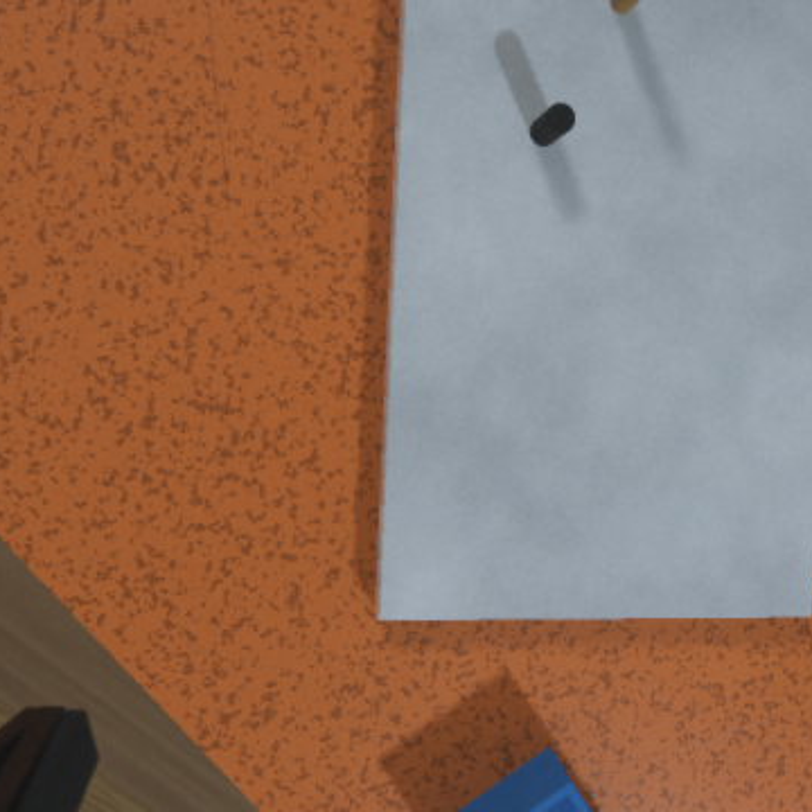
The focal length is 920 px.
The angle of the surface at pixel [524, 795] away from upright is 0 deg.
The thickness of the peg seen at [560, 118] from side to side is 7 millimetres.
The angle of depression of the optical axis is 82 deg.
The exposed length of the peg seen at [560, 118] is 15 millimetres.
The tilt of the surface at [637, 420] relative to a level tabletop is 0 deg.
